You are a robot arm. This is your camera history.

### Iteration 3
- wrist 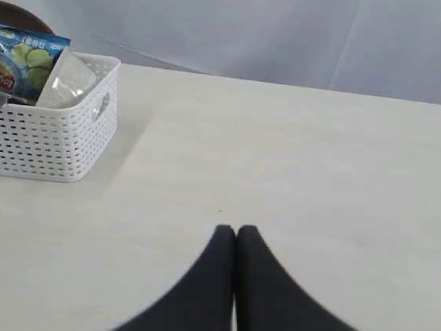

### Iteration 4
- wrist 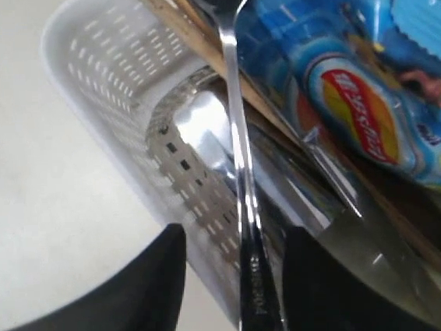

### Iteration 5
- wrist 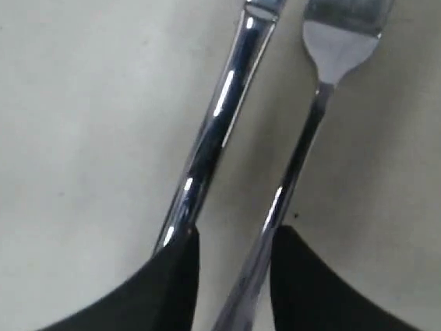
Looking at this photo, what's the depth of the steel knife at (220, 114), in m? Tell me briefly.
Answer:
0.132 m.
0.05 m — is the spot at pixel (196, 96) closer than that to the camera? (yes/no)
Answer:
no
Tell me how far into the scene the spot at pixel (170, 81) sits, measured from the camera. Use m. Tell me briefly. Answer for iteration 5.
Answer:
Roughly 0.130 m.
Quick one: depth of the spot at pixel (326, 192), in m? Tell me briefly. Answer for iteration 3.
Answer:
About 0.441 m.
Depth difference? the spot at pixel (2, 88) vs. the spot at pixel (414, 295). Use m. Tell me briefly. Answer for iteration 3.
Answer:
0.081 m farther.
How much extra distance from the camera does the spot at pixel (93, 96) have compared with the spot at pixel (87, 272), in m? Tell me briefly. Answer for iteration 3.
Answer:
0.079 m more distance.
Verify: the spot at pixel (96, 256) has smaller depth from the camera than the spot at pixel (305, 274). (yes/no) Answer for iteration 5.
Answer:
no
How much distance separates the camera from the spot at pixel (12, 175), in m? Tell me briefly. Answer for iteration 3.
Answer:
Estimated at 0.410 m.
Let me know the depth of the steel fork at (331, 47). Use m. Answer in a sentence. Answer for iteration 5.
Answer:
I'd say 0.124 m.
